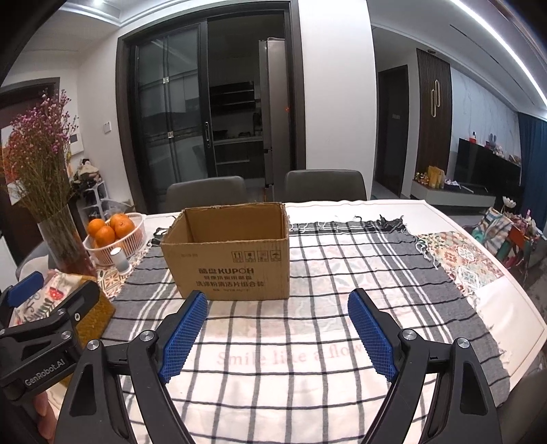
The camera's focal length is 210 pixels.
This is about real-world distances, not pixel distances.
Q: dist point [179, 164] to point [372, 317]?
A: It's about 1.874 m.
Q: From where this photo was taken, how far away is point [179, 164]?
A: I'd say 1.607 m.
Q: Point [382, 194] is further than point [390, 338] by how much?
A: Roughly 2.886 m.
